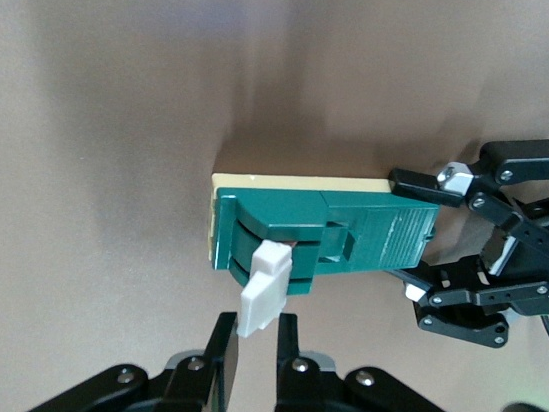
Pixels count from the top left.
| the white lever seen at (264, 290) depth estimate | 151 millimetres |
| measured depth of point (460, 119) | 211 millimetres |
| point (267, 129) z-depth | 190 millimetres |
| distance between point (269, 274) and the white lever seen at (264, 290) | 7 millimetres |
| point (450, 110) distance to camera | 206 millimetres |
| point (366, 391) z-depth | 105 millimetres |
